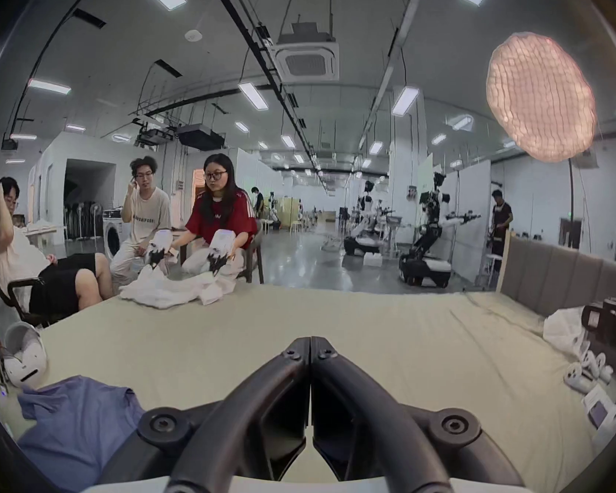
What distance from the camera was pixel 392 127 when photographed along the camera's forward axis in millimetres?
5439

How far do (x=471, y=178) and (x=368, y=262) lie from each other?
7.099 ft

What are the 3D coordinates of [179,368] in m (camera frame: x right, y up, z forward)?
(-0.309, -0.293, 0.384)

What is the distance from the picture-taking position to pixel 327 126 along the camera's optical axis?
6.79 m

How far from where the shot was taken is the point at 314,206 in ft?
24.08

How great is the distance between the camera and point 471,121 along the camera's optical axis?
4.86m

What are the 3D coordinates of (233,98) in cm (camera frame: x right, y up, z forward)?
(-240.3, 474.1, 535.2)

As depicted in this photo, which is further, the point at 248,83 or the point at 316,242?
the point at 316,242

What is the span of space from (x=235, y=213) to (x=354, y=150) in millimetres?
7411

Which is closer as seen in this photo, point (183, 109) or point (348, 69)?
point (348, 69)

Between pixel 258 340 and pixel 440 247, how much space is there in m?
3.99

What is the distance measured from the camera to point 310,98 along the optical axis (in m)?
5.72

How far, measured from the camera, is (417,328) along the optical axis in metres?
0.64

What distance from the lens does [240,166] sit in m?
6.29

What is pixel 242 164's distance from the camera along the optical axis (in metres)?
6.34

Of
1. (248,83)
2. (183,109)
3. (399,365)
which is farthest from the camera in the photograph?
(183,109)

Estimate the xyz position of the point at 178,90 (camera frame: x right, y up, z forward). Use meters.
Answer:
(-3.933, 4.743, 4.394)

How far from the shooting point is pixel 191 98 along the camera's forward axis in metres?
4.00

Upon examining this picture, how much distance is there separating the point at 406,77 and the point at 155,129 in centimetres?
785.2

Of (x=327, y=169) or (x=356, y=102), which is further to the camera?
(x=327, y=169)

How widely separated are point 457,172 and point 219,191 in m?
3.60

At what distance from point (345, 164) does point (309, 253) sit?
15.256ft

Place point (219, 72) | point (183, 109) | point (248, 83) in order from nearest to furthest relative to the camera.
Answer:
point (248, 83)
point (219, 72)
point (183, 109)
